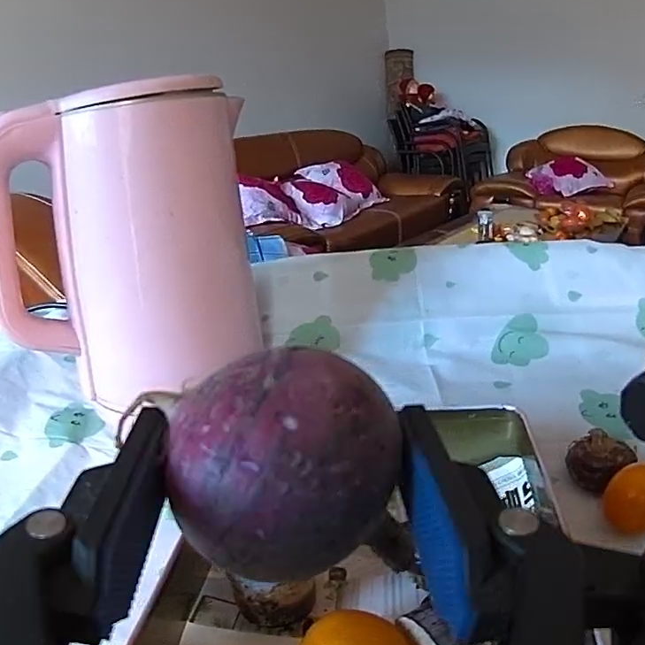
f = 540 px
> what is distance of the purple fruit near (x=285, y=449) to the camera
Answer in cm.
9.0
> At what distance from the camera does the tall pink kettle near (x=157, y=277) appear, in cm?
33.5
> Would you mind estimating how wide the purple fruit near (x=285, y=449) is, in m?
0.044
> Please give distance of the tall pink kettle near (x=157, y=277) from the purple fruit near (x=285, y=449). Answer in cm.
25.9
